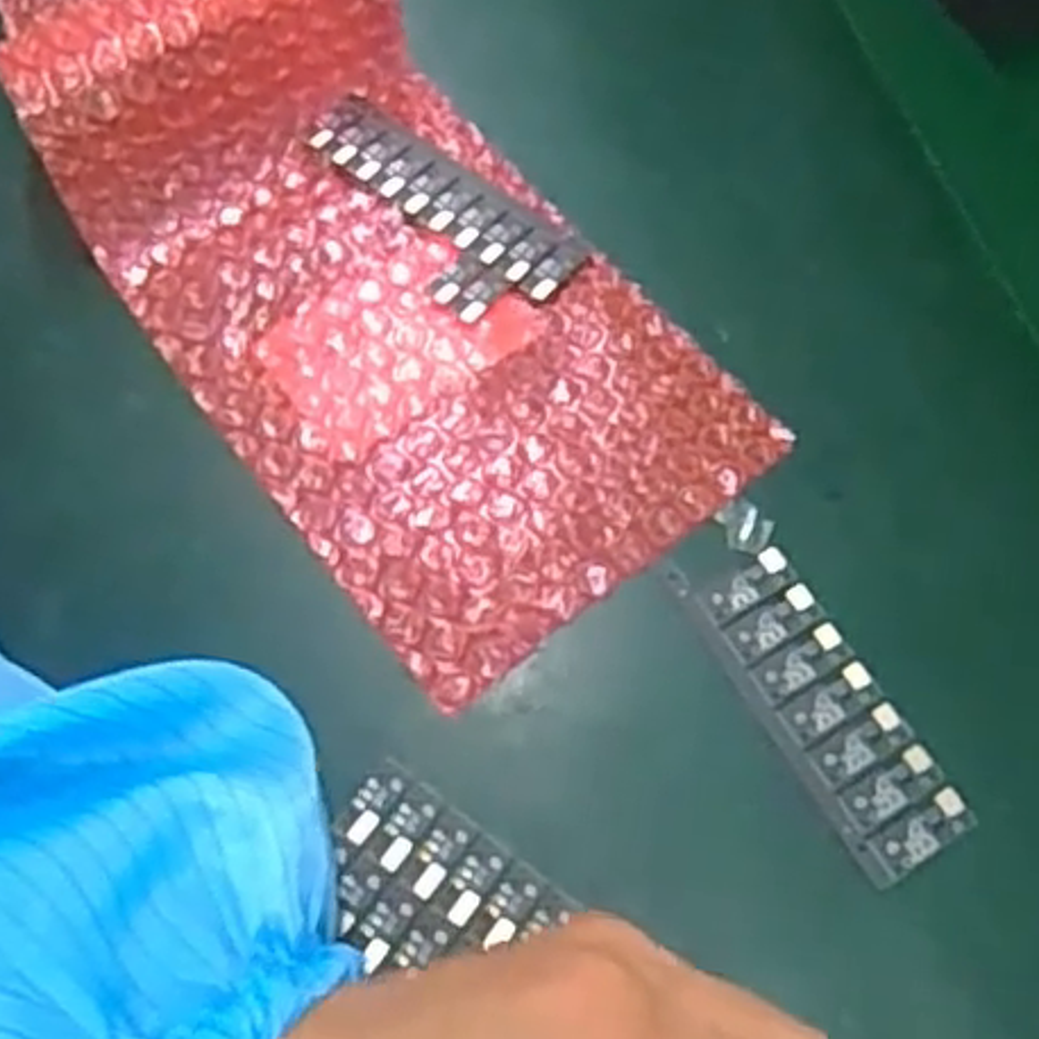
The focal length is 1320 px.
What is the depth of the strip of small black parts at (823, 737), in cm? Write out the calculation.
Opposite edges: (723, 568), (931, 860)
Real span ≈ 8.8 cm
Span in the image = √((931 - 723)² + (860 - 568)²) = 359 px
Distance from the camera = focal length × real span / span in the image = 1320 × 8.8 / 359 = 32.4 cm
